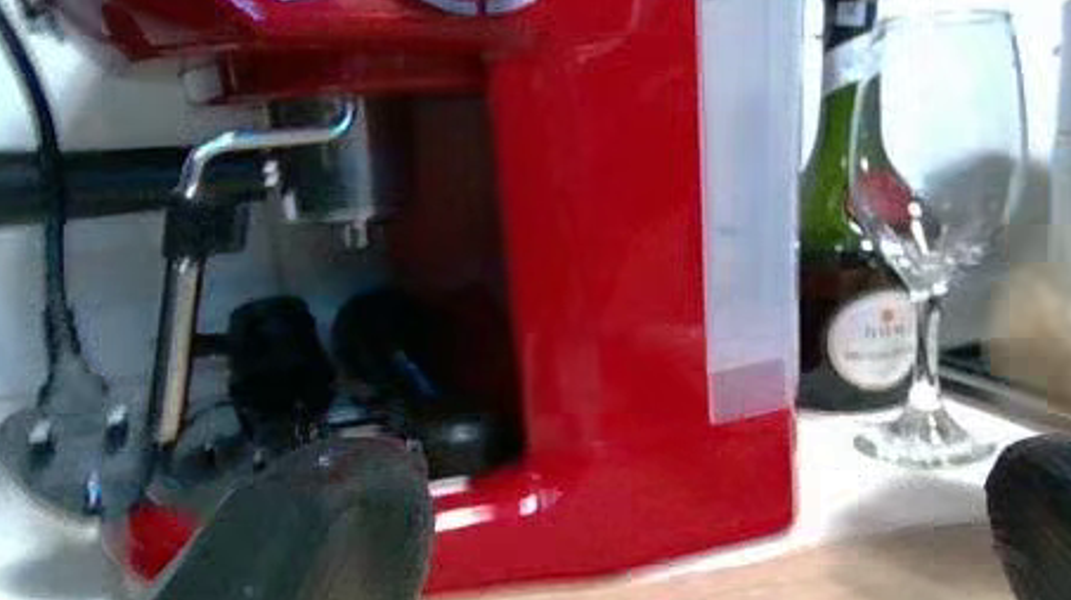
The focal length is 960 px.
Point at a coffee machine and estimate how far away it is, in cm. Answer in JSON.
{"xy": [507, 27], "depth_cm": 27.9}
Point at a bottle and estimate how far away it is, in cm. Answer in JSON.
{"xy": [854, 303], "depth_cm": 47.5}
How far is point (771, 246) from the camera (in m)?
0.34
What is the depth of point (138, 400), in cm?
29.7
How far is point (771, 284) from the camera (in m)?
0.34
